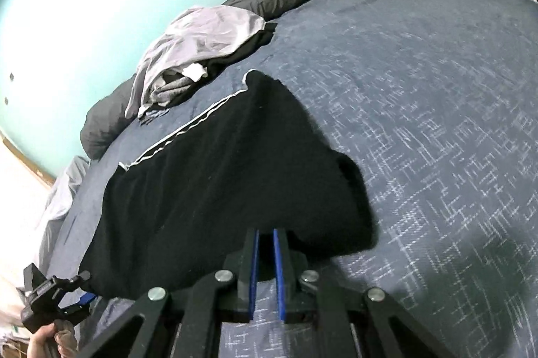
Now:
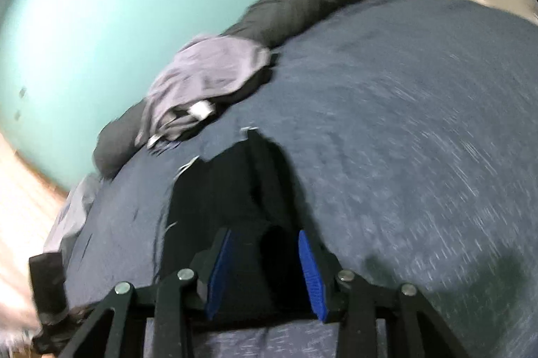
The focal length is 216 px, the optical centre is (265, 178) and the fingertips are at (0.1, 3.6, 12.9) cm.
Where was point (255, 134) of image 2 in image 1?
[256, 74]
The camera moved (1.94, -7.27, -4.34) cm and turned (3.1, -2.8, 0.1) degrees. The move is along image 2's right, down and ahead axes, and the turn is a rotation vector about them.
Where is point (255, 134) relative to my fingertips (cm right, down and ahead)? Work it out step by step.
Match in image 1: (256, 74)
Lens distortion: too large to triangulate
Estimated depth: about 35.2 cm
Right of the camera = (x - centre x) * depth / focal length = (255 - 265) * 35.2 / 216 = -1.6 cm
Down from the camera = (y - centre y) * depth / focal length = (134 - 178) * 35.2 / 216 = -7.2 cm
From the fingertips = (right, down, depth) - fingertips = (-1.6, -7.2, 35.2) - (0.1, 3.6, 12.9) = (-1.7, -10.8, 22.3) cm
If I closed now, would that point be between the fingertips? no
